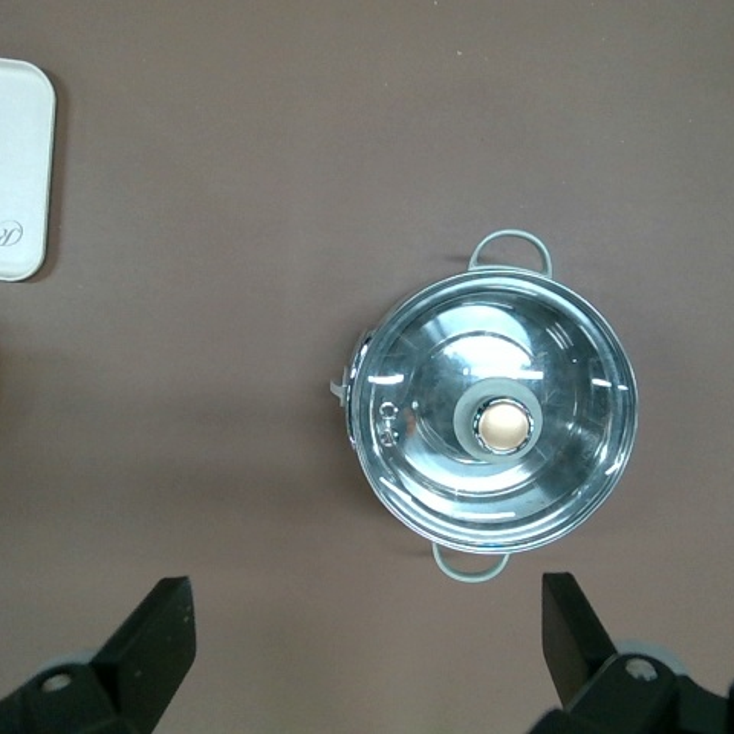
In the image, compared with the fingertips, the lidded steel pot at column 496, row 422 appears higher.
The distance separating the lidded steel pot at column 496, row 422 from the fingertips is 0.293 m.
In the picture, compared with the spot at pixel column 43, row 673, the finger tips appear higher.
